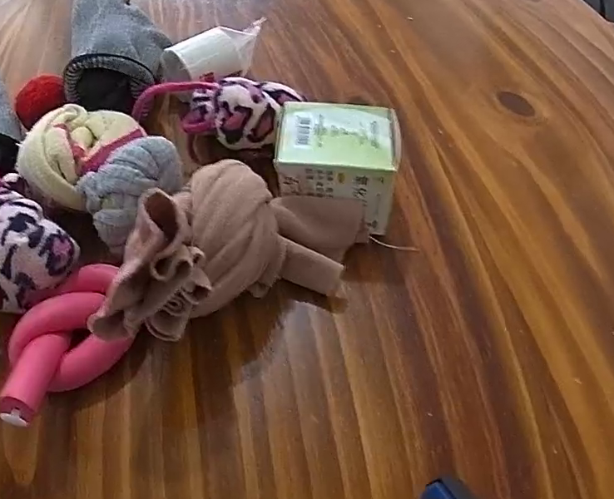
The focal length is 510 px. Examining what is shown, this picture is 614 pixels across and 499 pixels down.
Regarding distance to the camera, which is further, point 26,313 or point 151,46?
point 151,46

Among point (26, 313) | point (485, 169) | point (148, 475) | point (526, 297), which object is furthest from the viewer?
point (485, 169)

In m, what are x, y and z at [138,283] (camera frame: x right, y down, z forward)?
(-0.054, 0.010, 0.158)

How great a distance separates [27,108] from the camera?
0.267 metres

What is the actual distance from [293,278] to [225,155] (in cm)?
9.2

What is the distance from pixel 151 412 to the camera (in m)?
0.186

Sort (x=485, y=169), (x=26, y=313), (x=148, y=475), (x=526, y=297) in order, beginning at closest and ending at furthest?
(x=148, y=475) < (x=26, y=313) < (x=526, y=297) < (x=485, y=169)

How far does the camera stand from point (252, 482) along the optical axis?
17.2 cm

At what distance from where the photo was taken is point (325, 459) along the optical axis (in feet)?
0.585

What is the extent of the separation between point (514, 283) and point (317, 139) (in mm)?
112

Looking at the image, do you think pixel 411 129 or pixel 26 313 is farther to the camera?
pixel 411 129

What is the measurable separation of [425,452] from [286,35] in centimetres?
30.2

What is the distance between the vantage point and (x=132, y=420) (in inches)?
7.25

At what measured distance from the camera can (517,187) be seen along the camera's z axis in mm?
268

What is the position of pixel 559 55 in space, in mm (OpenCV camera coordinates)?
(215, -166, 367)

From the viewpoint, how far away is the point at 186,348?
205 millimetres

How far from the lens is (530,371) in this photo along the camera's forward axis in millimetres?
202

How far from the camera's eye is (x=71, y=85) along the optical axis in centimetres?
25.2

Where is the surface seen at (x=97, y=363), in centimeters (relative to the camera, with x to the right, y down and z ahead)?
(-8.2, 4.4, 18.5)

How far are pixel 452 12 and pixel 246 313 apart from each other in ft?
1.100

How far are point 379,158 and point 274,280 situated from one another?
0.225ft

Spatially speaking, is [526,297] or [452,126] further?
[452,126]

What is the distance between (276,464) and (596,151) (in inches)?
10.90
